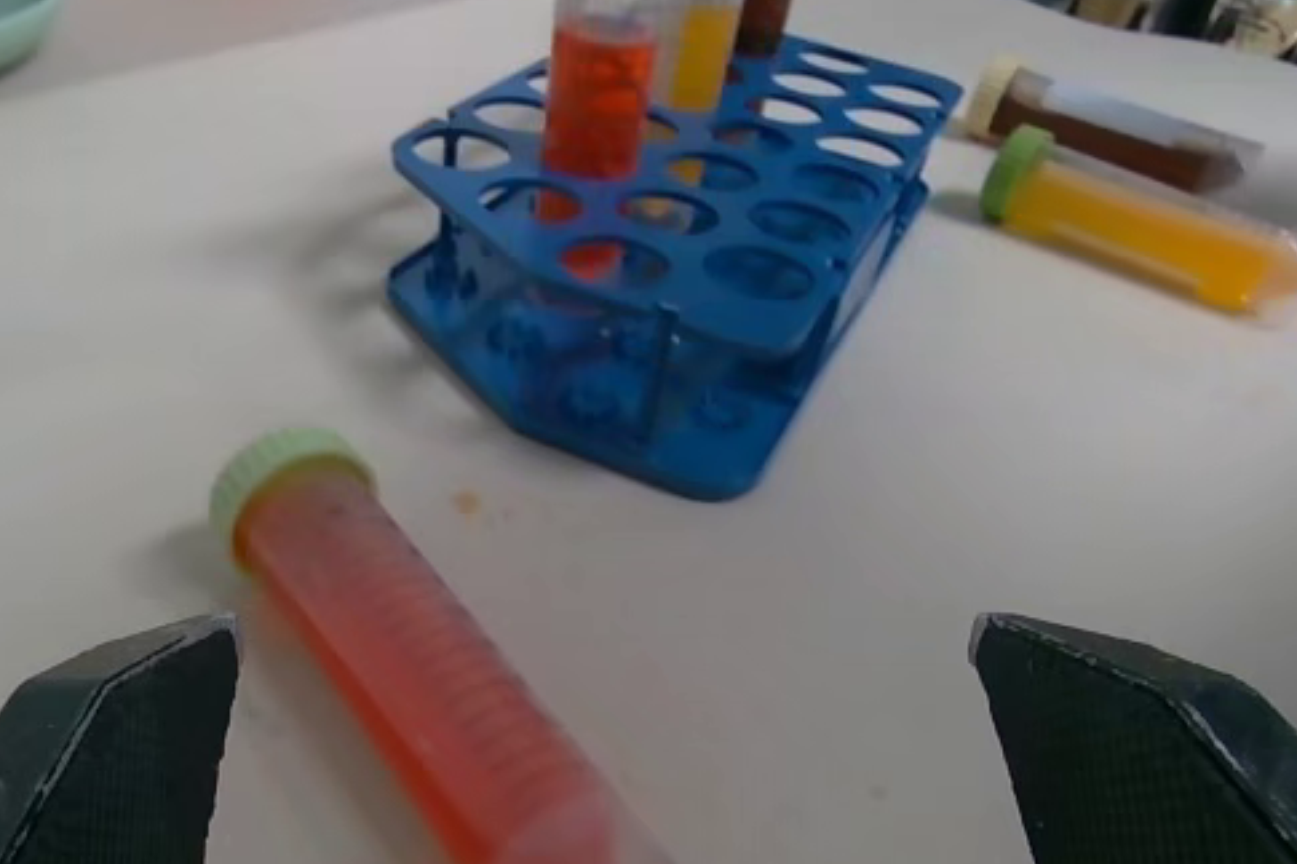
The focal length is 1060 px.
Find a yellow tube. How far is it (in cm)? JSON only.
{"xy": [1129, 223], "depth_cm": 38.2}
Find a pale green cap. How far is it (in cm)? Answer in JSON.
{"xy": [1028, 148], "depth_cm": 39.2}
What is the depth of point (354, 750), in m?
0.187
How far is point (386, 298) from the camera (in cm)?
31.8
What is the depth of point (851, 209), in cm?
29.4
